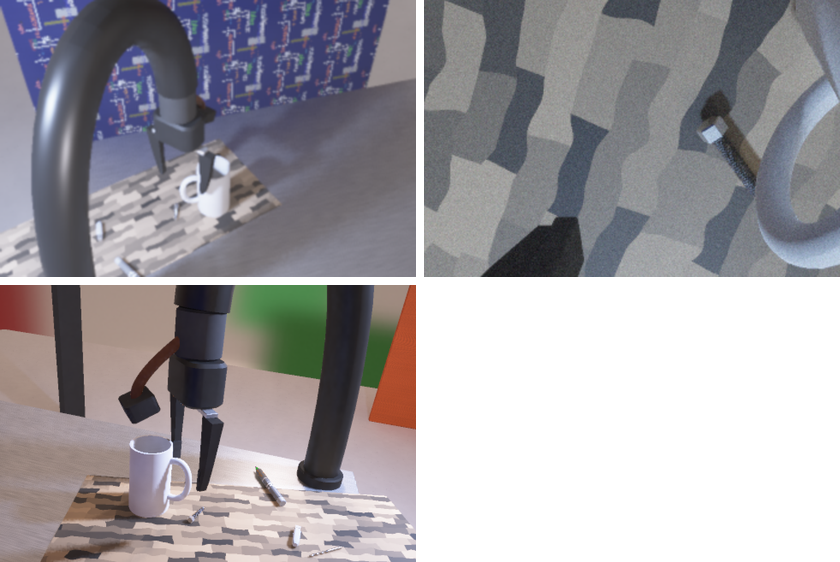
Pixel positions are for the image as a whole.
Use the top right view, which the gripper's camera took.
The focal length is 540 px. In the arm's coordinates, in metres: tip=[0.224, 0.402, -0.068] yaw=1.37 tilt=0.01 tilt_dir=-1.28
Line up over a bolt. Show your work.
Bolt: at (728, 151)
Going straight down, the gripper lands at: (769, 228)
Gap right in the image ≈ -0.010 m
Gap up in the image ≈ -0.013 m (as if seen from straight overhead; perspective puts the point's pixel above the landing spot)
Image right, in the arm's axes = (cos(yaw), sin(yaw)) = (cos(1.37), sin(1.37)) = (0.199, 0.980)
Image up, in the arm's axes = (-sin(yaw), cos(yaw)) = (-0.980, 0.199)
Move = gap right · image right + gap up · image up = -0.010 · (0.199, 0.980) + (-0.013) · (-0.980, 0.199) = (0.011, -0.012) m
Target = tip + move = (0.224, 0.402) + (0.011, -0.012) = (0.235, 0.390) m
Distance to move = √(0.011² + (-0.012)²) = 0.016 m
Lined up already (within 0.02 m)? 0.016 < 0.02, so yes
